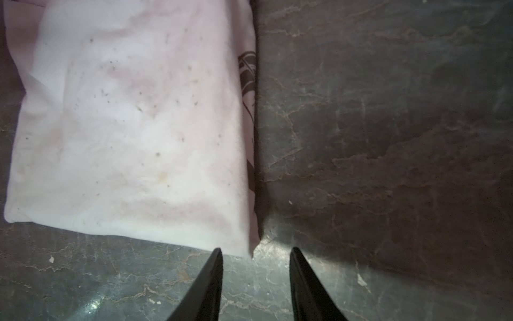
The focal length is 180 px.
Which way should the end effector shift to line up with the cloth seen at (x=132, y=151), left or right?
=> left
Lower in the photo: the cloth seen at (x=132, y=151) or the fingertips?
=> the fingertips
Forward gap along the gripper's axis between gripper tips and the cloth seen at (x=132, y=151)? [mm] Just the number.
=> 68
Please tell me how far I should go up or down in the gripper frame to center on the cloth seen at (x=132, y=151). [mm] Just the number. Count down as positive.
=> -28
